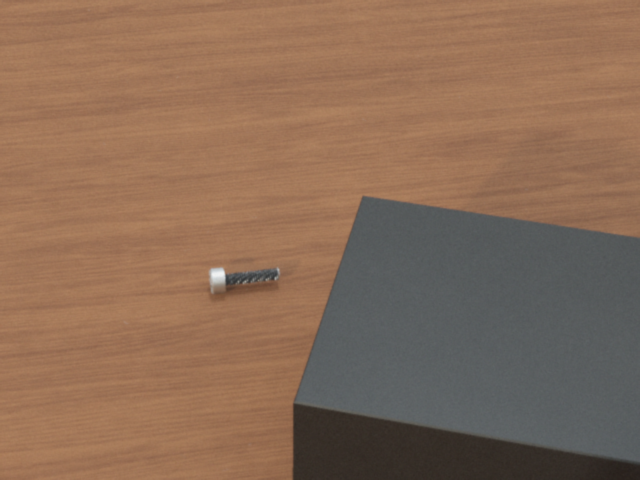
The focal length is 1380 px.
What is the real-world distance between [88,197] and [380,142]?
20.1 cm

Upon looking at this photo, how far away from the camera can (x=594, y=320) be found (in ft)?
2.177

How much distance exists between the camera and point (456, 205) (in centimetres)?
88.5

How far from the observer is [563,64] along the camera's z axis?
40.03 inches

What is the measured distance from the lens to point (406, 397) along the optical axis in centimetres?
62.2

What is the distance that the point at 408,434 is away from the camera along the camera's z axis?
615mm

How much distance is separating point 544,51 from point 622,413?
0.469 metres

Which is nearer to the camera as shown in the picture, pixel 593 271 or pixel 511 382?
pixel 511 382

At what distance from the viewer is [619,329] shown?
2.162 feet

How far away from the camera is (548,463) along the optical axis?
0.607m

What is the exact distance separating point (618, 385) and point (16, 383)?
0.329 m

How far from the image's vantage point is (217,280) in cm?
80.5

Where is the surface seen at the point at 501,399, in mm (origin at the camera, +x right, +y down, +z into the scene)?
(82, 72, 622)

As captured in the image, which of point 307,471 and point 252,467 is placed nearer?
point 307,471

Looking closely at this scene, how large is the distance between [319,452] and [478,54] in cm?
47.1

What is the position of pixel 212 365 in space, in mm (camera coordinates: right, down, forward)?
(-60, 70, 769)

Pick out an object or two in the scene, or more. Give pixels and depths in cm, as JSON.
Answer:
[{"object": "bolt", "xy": [239, 278], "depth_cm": 81.2}]

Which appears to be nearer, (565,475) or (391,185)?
(565,475)
